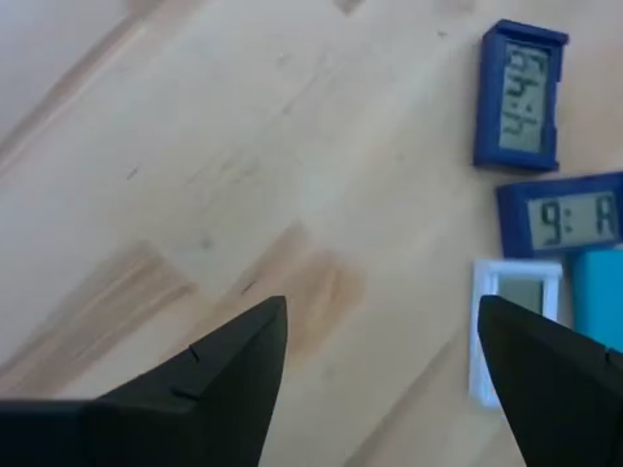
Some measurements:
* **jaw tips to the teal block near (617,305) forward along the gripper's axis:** 0.069 meters.
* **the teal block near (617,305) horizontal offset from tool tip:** Right: 0.110 meters.
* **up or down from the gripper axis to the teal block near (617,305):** Down.
